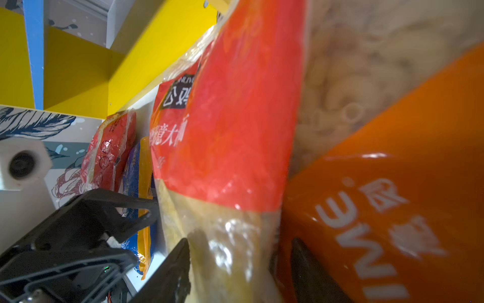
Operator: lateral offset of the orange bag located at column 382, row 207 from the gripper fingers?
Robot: 0.054 meters to the right, more or less.
